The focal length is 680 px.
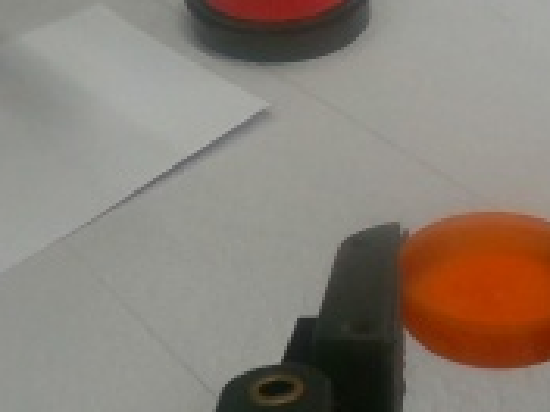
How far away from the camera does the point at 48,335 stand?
0.581 feet

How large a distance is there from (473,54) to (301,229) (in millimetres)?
104

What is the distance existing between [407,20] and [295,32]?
5.0cm

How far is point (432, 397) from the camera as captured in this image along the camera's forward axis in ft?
0.487

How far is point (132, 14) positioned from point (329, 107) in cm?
10.0

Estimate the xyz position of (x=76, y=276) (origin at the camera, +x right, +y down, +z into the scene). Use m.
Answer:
(-0.050, 0.019, 0.190)

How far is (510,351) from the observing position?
7.1 centimetres

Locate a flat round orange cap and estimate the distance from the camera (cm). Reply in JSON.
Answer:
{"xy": [501, 291], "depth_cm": 7.6}

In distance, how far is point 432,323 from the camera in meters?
0.074

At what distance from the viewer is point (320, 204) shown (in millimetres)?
197

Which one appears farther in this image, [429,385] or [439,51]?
[439,51]

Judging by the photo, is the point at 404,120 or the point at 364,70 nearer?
the point at 404,120

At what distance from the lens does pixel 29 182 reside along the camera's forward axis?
0.219 meters

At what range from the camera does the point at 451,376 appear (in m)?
0.151

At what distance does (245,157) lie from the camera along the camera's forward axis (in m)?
0.216

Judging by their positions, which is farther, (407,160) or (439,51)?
(439,51)

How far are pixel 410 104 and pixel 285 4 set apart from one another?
6.5 cm

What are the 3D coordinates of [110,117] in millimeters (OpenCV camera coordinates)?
(-51, -28, 238)
